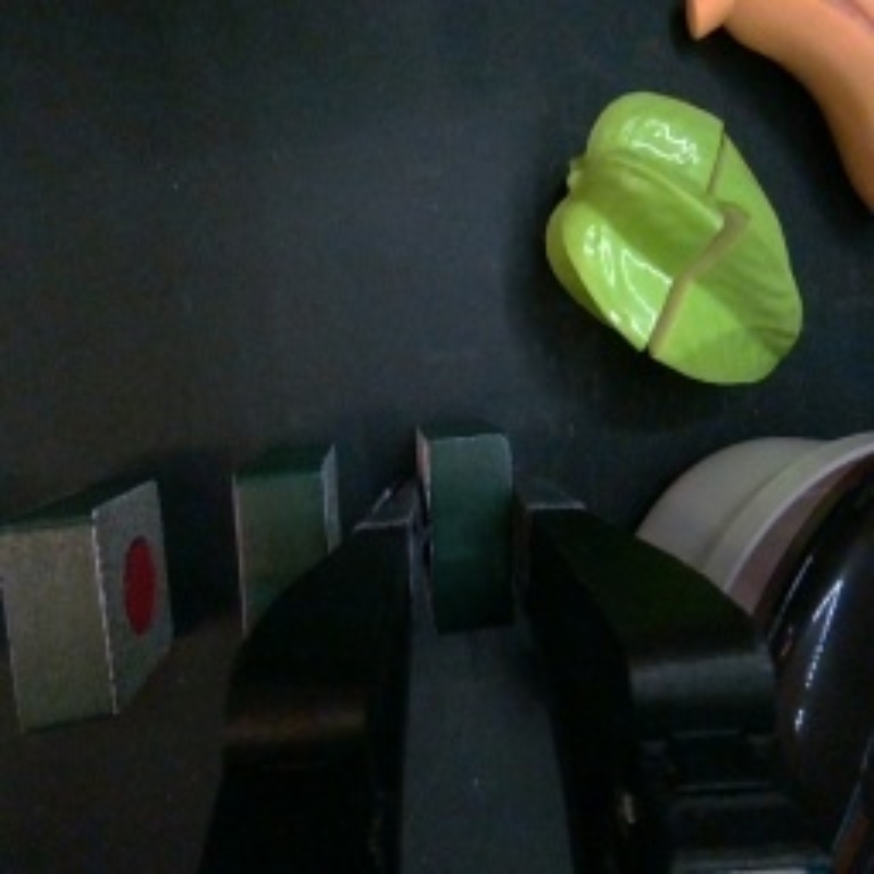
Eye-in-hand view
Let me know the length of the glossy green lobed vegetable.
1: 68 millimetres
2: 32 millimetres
1
